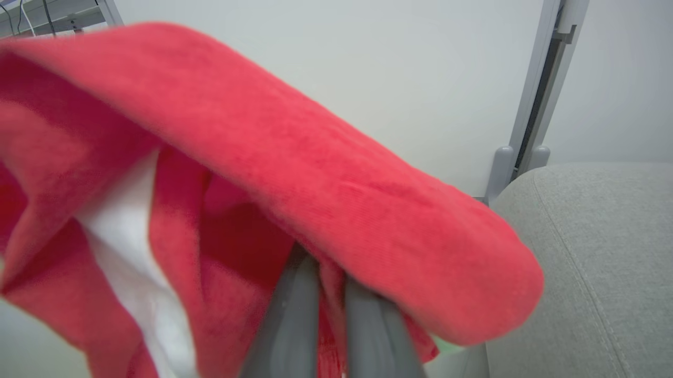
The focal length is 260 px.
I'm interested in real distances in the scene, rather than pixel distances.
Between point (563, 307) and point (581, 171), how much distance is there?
21.8 cm

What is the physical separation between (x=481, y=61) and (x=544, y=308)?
48.4cm

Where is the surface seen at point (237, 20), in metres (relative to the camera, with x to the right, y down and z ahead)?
(-0.222, -0.383, 0.576)

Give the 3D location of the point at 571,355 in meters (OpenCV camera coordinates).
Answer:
(0.204, 0.146, 0.206)

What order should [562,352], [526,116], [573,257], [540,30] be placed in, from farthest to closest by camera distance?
1. [526,116]
2. [540,30]
3. [573,257]
4. [562,352]

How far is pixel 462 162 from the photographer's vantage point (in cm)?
67.0

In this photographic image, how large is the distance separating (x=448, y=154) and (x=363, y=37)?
35.4 centimetres

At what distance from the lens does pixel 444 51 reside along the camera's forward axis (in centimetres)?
53.0

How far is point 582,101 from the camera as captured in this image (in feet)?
1.72

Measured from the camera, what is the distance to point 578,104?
53.0 cm

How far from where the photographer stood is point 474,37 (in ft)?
1.65

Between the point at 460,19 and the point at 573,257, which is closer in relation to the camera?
the point at 573,257

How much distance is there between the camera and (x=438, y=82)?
0.57 metres

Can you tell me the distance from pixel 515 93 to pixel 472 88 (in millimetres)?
93

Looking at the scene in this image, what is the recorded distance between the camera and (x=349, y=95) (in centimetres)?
62.6

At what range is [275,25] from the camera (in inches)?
22.39

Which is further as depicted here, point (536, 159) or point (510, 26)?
point (536, 159)

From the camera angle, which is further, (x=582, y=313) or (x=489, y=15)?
(x=489, y=15)

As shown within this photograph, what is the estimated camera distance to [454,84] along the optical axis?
56.3cm

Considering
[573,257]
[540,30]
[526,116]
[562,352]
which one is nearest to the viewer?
[562,352]

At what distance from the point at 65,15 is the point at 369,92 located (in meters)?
0.97

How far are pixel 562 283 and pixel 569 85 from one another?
1.602ft

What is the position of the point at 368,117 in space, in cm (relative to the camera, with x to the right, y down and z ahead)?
(8.7, -17.7, 64.9)
